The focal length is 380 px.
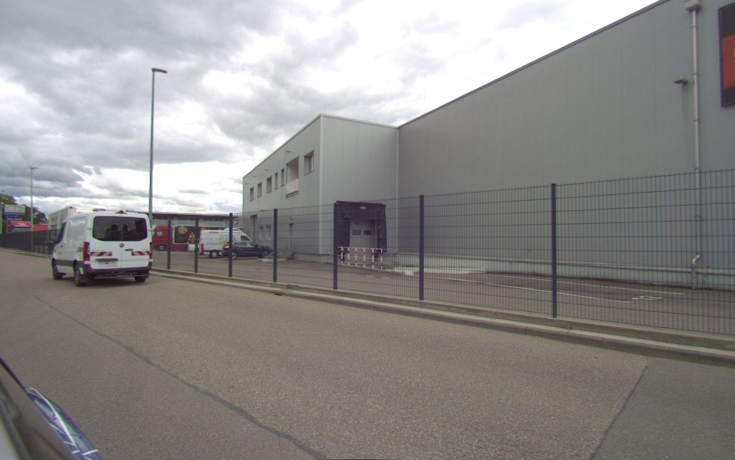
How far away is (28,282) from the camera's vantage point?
43.5 feet

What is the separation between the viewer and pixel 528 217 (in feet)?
57.9

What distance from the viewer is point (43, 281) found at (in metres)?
13.6

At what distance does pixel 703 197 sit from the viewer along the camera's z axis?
1188 centimetres

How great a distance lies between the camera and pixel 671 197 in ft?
41.6

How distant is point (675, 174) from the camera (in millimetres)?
12558

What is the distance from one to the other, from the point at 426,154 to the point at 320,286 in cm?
1579

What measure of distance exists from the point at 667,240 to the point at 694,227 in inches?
33.2

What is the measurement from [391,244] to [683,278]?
56.3 feet

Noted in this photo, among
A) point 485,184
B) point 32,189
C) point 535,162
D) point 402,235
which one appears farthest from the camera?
point 32,189

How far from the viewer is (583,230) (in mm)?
15291

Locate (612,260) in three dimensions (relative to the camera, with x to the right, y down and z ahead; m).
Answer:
(9.37, 1.13, 14.29)

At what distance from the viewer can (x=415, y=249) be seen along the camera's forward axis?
83.8 feet

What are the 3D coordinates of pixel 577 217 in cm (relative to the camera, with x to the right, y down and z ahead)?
(879, -43, 1555)

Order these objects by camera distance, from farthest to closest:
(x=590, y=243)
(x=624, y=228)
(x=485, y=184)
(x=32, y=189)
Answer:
(x=32, y=189) > (x=485, y=184) > (x=590, y=243) > (x=624, y=228)

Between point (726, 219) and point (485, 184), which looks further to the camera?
point (485, 184)

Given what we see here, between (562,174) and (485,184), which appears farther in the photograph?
(485,184)

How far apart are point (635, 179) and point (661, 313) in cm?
816

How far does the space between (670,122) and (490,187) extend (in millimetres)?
8038

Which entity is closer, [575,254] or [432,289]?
[432,289]

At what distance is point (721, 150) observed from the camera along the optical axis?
11.6 m

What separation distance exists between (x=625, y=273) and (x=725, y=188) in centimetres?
384

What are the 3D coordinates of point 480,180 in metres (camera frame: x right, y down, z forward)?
(6.34, -2.48, 20.39)
